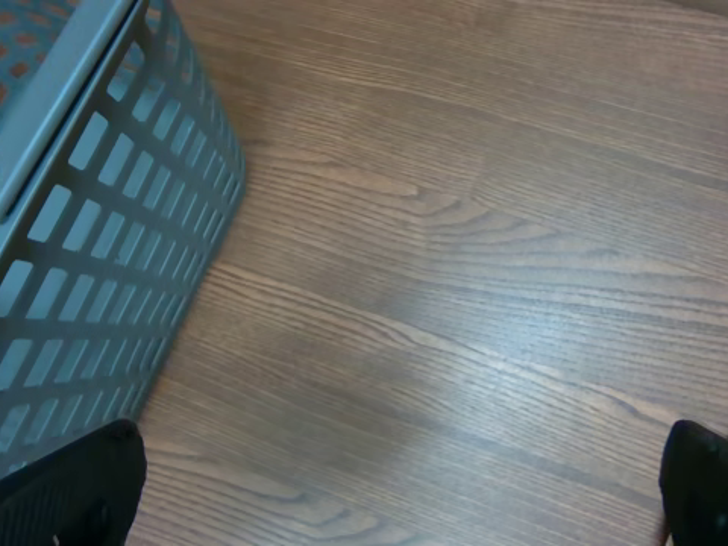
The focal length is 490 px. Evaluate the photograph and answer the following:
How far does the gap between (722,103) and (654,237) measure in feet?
0.485

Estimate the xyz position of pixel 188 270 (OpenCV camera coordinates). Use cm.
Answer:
(-13.6, -0.2, 39.2)

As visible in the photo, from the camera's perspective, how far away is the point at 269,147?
47.4cm

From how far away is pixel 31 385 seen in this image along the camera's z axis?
0.261m

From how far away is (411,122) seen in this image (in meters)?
0.464

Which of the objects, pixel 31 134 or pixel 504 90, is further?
pixel 504 90

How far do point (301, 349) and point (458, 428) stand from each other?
15.2 cm

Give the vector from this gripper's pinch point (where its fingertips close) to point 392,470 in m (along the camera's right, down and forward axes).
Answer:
(0.019, 0.133, 0.320)

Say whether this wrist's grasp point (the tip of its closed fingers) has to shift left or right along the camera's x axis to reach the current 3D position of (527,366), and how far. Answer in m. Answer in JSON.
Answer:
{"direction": "right", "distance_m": 0.136}

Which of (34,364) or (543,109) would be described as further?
(543,109)

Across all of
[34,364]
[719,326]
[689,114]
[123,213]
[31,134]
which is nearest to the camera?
[31,134]

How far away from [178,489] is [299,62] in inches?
16.02

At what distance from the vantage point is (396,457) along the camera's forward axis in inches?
16.38

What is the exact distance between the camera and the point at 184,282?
393mm

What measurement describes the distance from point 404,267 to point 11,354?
0.947ft

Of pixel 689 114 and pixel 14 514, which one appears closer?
pixel 14 514

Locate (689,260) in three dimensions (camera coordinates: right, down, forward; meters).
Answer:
(0.288, -0.011, 0.418)

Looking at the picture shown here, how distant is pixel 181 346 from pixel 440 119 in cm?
31.7

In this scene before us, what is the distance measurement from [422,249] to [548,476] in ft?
0.724

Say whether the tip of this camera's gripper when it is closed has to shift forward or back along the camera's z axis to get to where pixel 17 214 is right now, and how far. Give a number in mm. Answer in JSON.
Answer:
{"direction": "forward", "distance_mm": 98}

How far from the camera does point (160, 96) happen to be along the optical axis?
264mm

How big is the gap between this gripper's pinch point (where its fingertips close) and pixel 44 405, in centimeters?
26.4

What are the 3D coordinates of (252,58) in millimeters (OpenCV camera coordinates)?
(-109, -212, 492)

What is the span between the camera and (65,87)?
0.613ft

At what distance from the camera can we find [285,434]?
0.429 metres

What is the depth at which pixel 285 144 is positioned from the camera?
18.62 inches

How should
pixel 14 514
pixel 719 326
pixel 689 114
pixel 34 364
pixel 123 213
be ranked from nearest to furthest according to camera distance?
pixel 14 514, pixel 34 364, pixel 123 213, pixel 719 326, pixel 689 114
